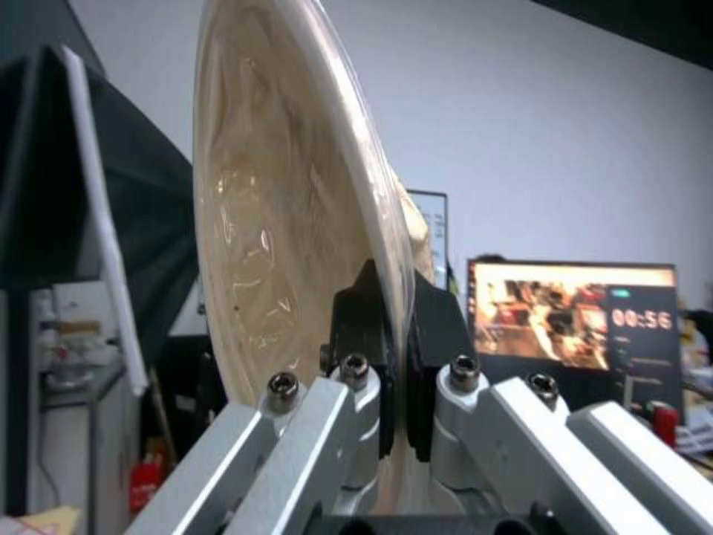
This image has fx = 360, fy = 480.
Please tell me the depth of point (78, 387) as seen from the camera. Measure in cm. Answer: 142.7 centimeters
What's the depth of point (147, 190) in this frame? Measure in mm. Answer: 1022 millimeters
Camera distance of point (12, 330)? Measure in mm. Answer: 1018 millimeters
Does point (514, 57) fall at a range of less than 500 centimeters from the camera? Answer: yes
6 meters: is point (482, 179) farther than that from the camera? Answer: no
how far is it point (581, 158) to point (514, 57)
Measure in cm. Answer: 97.0 centimeters
